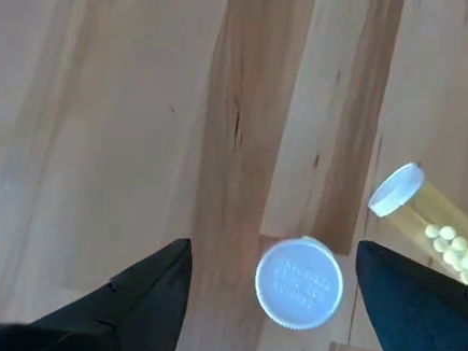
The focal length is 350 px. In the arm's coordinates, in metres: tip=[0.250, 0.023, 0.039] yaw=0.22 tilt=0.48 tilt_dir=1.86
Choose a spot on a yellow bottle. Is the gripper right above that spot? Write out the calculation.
Yellow bottle: at (447, 233)
Going straight down, the gripper lands at: (274, 251)
Offset right in the picture: about 0.087 m
Offset up in the picture: about 0.009 m
Picture right, in the arm's axes = (cos(yaw), sin(yaw)) = (cos(0.22), sin(0.22)) = (0.976, 0.218)
Picture up, in the arm's axes = (-sin(yaw), cos(yaw)) = (-0.218, 0.976)
Move = offset right * picture right + offset up * picture up = 0.087 * (0.976, 0.218) + 0.009 * (-0.218, 0.976) = (0.083, 0.028) m
Goal = tip + move = (0.250, 0.023) + (0.083, 0.028) = (0.333, 0.051) m
Distance to move = sqrt(0.083^2 + 0.028^2) = 0.088 m
Lined up (within 0.02 m)? 0.088 >= 0.02, so no
